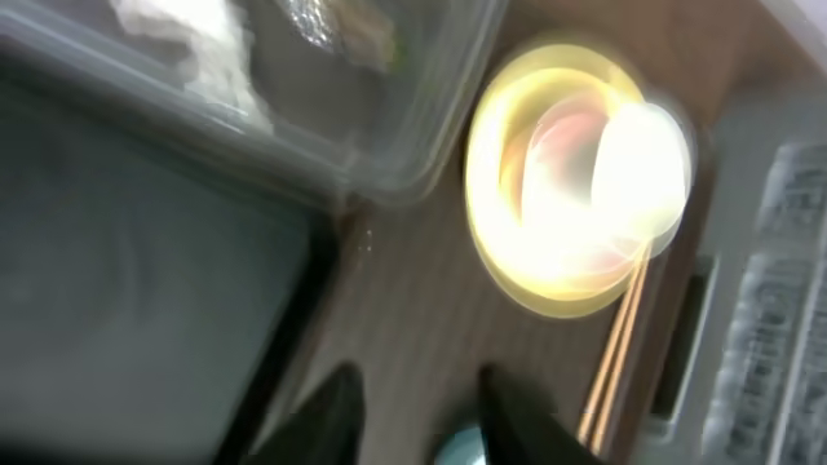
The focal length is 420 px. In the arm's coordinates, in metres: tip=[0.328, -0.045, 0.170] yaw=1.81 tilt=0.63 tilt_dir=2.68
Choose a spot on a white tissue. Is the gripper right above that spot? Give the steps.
White tissue: at (220, 44)
Going straight down, the gripper lands at: (293, 291)
Gap right in the image: about -0.042 m
Gap up in the image: about 0.139 m
Image right, in the arm's axes = (cos(yaw), sin(yaw)) = (cos(1.81), sin(1.81)) = (-0.237, 0.972)
Image up, in the arm's axes = (-sin(yaw), cos(yaw)) = (-0.972, -0.237)
Move = gap right * image right + gap up * image up = -0.042 * (-0.237, 0.972) + 0.139 * (-0.972, -0.237) = (-0.125, -0.074) m
Target = tip + move = (0.328, -0.045) + (-0.125, -0.074) = (0.203, -0.119) m
Length of the move = sqrt((-0.125)^2 + (-0.074)^2) = 0.145 m
Lined up (within 0.02 m)? 0.145 >= 0.02, so no
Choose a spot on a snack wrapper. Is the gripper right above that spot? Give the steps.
Snack wrapper: at (339, 18)
Going straight down, the gripper lands at: (293, 291)
Gap right in the image: about 0.021 m
Gap up in the image: about 0.164 m
Image right, in the arm's axes = (cos(yaw), sin(yaw)) = (cos(1.81), sin(1.81)) = (-0.237, 0.972)
Image up, in the arm's axes = (-sin(yaw), cos(yaw)) = (-0.972, -0.237)
Move = gap right * image right + gap up * image up = 0.021 * (-0.237, 0.972) + 0.164 * (-0.972, -0.237) = (-0.164, -0.018) m
Target = tip + move = (0.328, -0.045) + (-0.164, -0.018) = (0.164, -0.063) m
Length of the move = sqrt((-0.164)^2 + (-0.018)^2) = 0.165 m
Lined up (within 0.02 m)? 0.165 >= 0.02, so no
